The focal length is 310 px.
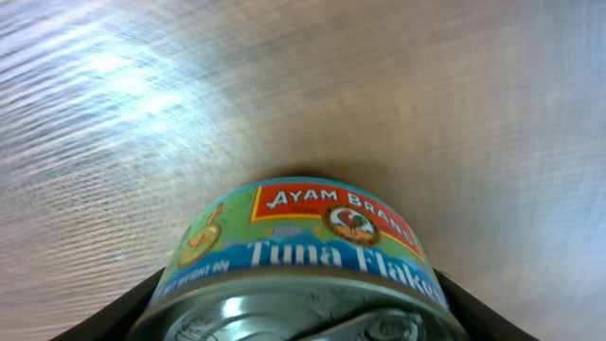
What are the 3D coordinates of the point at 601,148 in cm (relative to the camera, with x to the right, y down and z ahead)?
(7.4, -0.5, 7.4)

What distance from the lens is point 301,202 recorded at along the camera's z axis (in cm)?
7.1

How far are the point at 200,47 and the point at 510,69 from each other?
0.076 metres

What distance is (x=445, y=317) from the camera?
6.1 centimetres

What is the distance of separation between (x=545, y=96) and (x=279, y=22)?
0.216ft

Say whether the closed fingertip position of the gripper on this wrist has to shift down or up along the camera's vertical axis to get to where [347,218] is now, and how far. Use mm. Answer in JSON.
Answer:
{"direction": "up", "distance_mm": 24}

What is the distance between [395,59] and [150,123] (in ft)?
0.228

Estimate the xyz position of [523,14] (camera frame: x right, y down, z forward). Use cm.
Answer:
(4.9, -3.4, 6.7)

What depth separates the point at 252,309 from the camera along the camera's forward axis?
60mm

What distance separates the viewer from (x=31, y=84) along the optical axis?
90 mm

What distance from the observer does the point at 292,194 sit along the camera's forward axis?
0.074m

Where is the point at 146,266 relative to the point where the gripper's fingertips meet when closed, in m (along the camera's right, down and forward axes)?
(-0.055, 0.000, 0.014)

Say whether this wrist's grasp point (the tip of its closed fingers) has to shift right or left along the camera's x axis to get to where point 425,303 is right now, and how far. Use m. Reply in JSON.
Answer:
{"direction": "right", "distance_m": 0.025}

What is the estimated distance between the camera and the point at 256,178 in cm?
9.0

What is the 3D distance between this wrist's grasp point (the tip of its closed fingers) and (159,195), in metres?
0.052

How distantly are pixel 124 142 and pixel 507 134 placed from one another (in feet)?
0.349

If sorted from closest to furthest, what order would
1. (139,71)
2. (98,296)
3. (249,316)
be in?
(249,316) < (139,71) < (98,296)

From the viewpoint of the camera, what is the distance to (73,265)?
4.50 inches

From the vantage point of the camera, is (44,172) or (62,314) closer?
(44,172)

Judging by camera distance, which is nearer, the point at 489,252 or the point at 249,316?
the point at 249,316

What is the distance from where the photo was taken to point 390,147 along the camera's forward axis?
3.21 inches

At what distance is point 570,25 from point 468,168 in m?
0.037

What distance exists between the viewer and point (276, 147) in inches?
3.38

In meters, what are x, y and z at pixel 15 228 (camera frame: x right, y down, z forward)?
(-0.104, 0.022, 0.112)

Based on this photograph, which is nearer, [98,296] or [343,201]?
[343,201]

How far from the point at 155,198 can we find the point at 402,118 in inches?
3.08

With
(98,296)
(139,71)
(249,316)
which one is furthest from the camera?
(98,296)
